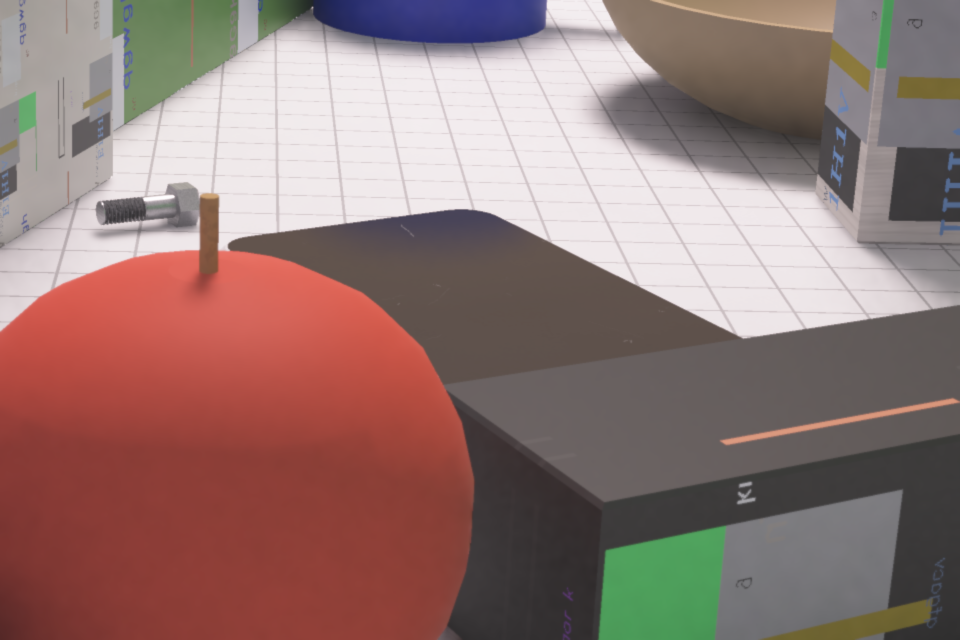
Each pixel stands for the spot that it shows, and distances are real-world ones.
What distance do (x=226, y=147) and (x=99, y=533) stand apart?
0.341 m

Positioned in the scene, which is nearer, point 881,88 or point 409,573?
point 409,573

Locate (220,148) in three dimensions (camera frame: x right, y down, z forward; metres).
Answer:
(-0.070, -0.046, 0.593)

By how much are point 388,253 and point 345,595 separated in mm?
224

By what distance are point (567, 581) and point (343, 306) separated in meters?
0.052

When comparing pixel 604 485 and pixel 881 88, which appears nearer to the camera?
pixel 604 485

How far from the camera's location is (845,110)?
1.810 feet

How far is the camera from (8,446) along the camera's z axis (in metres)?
0.269

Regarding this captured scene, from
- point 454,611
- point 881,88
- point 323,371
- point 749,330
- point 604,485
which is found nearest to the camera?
point 323,371

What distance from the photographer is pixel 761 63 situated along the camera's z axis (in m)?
0.597

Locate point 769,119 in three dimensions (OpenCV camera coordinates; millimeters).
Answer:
(82, -57, 623)

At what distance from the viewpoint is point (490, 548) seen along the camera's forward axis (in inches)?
12.68

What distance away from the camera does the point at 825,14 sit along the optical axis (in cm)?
71.8

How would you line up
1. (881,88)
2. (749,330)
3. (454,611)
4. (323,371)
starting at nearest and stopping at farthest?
(323,371), (454,611), (749,330), (881,88)

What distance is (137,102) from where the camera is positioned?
2.022 feet

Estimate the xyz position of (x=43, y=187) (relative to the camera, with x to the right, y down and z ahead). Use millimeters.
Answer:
(-103, -31, 519)

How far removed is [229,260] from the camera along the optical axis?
0.951 ft

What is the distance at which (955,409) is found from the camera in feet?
1.094

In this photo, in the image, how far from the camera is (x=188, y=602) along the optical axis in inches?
10.29

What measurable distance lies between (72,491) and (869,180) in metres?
0.313

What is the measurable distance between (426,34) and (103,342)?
1.541ft

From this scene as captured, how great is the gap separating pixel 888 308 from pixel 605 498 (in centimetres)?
21.5

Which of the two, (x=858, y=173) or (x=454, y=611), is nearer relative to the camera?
(x=454, y=611)
